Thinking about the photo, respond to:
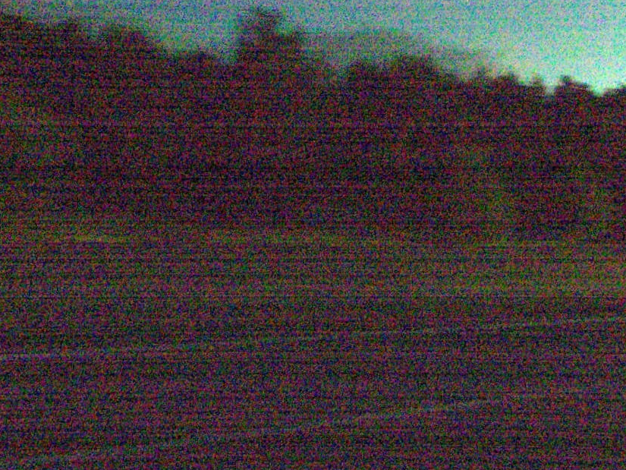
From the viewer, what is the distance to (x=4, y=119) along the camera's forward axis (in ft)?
94.9

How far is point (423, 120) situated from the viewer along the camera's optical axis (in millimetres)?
71257

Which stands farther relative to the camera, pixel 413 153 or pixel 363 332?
pixel 413 153

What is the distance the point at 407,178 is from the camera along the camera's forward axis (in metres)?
66.4

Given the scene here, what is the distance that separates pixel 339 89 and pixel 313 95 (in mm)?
11649

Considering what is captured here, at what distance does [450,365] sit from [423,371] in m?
0.50

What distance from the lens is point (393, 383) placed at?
7.04 meters

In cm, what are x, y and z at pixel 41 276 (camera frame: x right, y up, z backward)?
(-341, -50, -941)

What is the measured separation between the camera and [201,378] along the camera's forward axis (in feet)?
23.3

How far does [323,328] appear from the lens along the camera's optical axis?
1071 centimetres

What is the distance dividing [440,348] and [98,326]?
4.34 metres

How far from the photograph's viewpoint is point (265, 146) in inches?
2435

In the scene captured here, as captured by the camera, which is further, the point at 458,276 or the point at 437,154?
the point at 437,154

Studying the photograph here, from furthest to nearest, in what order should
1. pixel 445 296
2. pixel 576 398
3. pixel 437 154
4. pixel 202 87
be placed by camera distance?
pixel 437 154 > pixel 202 87 > pixel 445 296 > pixel 576 398

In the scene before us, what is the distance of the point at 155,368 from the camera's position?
754cm

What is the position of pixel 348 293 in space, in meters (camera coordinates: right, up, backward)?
(0.56, -0.87, -11.64)

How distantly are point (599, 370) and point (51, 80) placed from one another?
5098 cm

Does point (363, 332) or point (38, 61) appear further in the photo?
point (38, 61)

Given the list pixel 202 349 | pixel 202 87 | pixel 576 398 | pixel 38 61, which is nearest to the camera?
pixel 576 398

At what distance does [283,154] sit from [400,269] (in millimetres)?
49013

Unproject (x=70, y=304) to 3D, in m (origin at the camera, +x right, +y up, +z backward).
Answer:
(-3.08, -0.84, -9.54)

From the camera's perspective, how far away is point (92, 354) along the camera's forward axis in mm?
8335

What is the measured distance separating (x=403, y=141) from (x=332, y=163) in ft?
21.9
